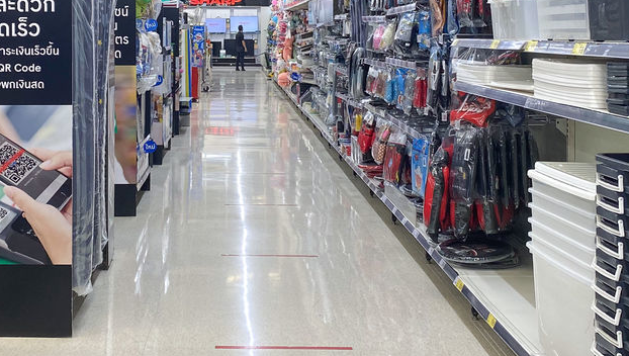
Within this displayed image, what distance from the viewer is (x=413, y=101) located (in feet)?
16.6

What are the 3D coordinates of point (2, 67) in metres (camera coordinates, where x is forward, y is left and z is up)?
(3.49, 1.42, 0.50)

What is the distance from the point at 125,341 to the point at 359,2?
14.7 feet

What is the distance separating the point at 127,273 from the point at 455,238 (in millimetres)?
1857

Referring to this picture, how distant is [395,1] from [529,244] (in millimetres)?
3004

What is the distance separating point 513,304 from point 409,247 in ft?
5.95

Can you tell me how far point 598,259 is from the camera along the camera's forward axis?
97.6 inches

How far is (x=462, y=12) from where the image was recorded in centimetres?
405

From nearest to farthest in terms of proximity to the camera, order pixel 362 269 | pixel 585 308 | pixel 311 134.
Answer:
pixel 585 308
pixel 362 269
pixel 311 134

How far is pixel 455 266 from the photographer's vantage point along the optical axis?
418 cm

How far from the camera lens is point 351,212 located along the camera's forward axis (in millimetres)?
6396

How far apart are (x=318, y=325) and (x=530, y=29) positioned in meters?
1.68

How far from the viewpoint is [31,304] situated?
363 cm

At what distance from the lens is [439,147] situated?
14.6 ft

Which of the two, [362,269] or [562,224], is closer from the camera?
[562,224]

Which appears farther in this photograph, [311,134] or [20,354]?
[311,134]

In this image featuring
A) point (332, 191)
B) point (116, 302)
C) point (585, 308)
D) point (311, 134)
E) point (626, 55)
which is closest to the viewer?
point (626, 55)

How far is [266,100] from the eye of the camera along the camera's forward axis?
56.0ft

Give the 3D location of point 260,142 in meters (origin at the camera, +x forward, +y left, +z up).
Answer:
(10.48, 0.72, 0.47)

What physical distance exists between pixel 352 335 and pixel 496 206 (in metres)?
0.94

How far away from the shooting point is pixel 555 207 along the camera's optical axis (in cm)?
282

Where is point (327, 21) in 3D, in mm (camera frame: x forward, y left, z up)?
(9304, -140, 1827)

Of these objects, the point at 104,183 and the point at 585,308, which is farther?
the point at 104,183
